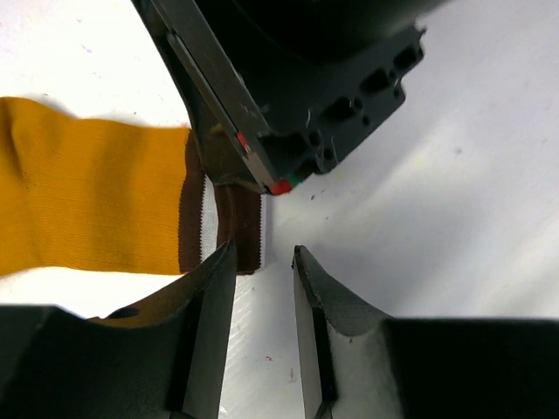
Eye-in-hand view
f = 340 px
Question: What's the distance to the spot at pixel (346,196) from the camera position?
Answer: That's 18.3 cm.

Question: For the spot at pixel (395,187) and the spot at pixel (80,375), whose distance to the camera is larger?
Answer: The spot at pixel (395,187) is farther.

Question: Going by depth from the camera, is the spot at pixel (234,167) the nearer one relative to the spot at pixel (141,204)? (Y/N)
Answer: Y

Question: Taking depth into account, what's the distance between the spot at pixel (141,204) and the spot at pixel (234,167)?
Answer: Roughly 6.9 cm.

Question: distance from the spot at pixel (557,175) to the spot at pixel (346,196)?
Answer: Just about 11.1 cm.

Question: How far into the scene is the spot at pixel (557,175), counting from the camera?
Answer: Looks like 17.8 cm.

